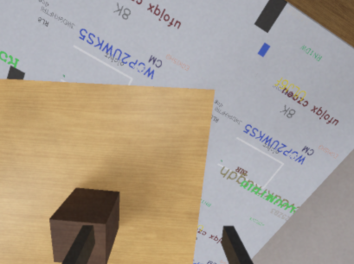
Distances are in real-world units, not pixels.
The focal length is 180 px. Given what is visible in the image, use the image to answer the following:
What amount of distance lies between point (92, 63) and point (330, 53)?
0.657ft

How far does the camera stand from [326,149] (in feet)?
0.62

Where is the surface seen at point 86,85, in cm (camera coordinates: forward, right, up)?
(16.0, -8.1, 4.2)

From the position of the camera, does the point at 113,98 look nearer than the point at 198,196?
Yes

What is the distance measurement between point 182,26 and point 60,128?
144 millimetres

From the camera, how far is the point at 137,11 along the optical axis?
0.15m

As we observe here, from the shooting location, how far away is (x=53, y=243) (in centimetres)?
14.8

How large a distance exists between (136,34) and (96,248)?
18.5 centimetres

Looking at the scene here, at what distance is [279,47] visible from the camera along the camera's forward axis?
16.2 cm

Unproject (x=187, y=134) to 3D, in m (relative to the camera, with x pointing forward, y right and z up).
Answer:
(0.177, 0.009, -0.002)

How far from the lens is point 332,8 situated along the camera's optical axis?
820mm

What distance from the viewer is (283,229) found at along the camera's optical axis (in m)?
0.57

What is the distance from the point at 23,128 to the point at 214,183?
0.20 metres

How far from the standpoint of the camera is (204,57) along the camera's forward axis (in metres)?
0.16

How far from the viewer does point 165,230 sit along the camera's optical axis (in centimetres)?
20.7

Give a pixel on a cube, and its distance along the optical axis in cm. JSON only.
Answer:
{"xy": [86, 213], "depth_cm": 15.3}
